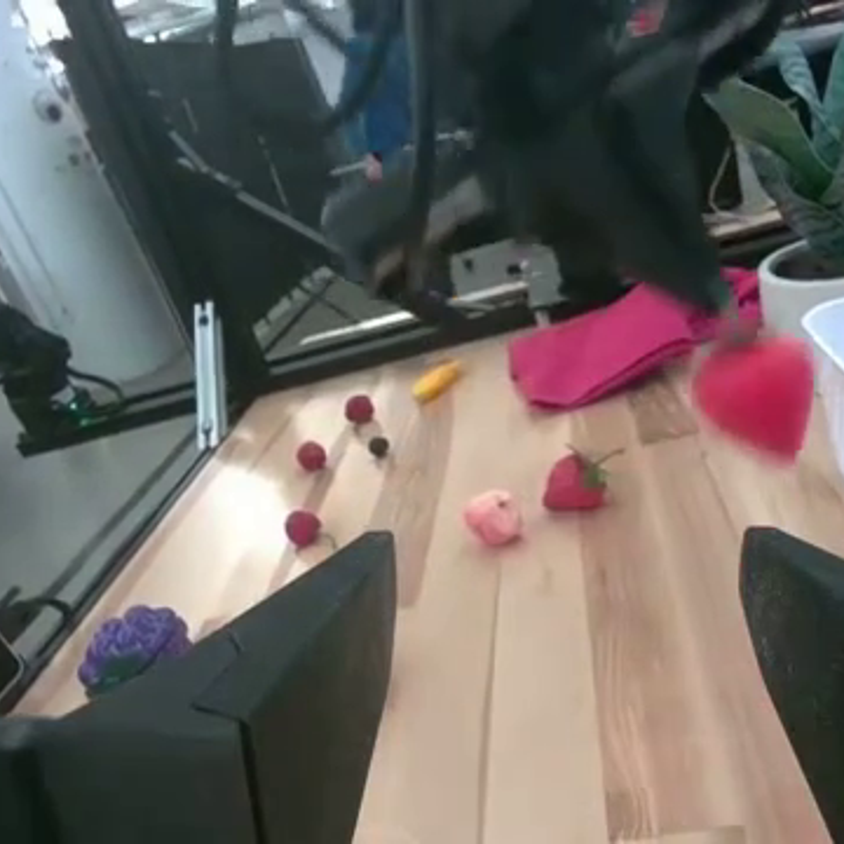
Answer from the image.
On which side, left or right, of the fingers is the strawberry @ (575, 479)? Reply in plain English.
From the hand's current position, the strawberry @ (575, 479) is to the right.
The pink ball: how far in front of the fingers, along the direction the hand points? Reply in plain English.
The approach-axis offset between the TCP and the pink ball is 28 cm.
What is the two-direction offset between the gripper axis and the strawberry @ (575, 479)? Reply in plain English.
The in-plane displacement from the gripper axis to the strawberry @ (575, 479) amounts to 3 cm right and 12 cm down.
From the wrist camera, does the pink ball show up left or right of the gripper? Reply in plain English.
Compared with the jaws, the pink ball is off to the left.
